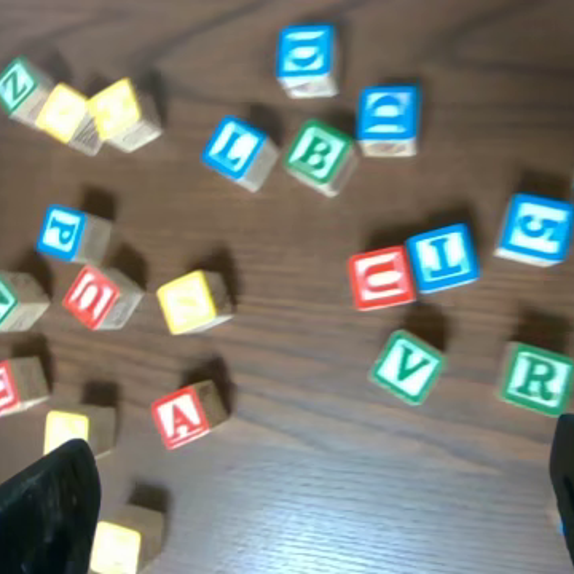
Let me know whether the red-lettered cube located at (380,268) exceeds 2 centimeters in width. yes
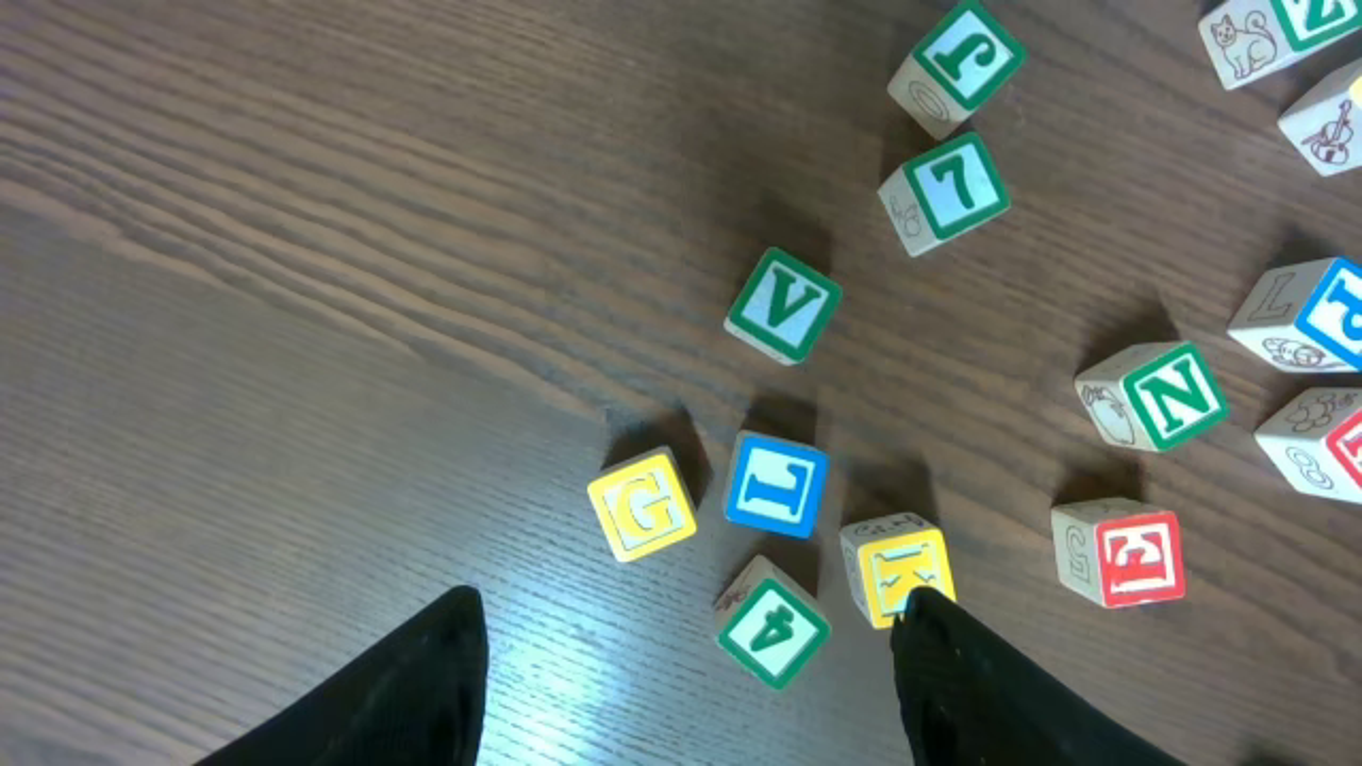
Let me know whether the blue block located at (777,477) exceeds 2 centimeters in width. yes
